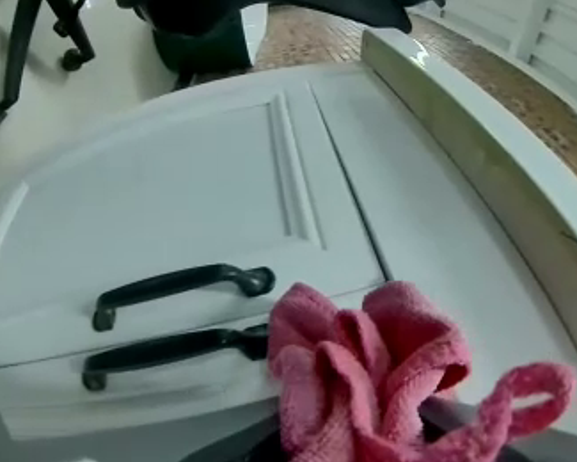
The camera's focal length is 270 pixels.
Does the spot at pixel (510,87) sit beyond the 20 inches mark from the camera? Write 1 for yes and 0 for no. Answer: 1
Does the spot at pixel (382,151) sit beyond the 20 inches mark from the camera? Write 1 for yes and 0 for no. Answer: 0
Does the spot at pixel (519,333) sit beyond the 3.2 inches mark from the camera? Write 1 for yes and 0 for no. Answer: 1
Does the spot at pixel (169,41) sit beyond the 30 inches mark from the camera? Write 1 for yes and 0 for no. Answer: 1
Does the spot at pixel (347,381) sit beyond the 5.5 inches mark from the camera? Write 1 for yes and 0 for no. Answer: 0
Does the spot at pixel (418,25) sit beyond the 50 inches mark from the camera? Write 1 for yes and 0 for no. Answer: 1
